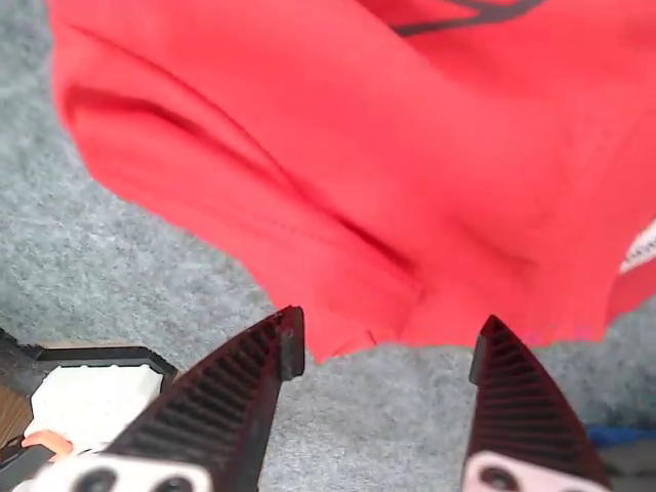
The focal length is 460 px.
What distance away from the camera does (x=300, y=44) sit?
0.371 feet

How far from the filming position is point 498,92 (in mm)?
115

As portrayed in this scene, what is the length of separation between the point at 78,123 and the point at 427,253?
106 mm

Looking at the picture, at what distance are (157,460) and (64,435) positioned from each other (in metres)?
0.181

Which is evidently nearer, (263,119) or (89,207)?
(263,119)

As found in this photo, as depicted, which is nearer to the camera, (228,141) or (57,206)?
(228,141)

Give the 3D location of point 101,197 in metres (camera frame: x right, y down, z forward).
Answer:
(-0.078, -0.016, 0.154)

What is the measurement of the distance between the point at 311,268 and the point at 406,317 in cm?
3.8

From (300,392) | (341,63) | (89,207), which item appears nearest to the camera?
(341,63)

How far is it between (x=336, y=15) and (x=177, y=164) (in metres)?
0.060

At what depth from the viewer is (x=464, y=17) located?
10.7 cm

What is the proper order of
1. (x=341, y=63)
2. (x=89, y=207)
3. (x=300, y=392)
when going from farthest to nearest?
(x=300, y=392), (x=89, y=207), (x=341, y=63)

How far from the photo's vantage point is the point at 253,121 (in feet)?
0.421

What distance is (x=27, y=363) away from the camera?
0.702 ft

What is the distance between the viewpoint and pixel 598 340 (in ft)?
0.513

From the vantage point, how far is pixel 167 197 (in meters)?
0.142

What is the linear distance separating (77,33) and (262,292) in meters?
0.096

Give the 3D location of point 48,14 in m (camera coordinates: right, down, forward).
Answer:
(-0.076, -0.061, 0.122)

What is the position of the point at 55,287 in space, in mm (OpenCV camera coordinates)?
(-111, 16, 183)

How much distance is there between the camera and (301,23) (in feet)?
0.359

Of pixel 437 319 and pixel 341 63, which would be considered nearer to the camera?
pixel 341 63

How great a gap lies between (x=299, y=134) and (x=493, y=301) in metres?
0.082

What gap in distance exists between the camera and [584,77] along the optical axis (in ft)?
0.363
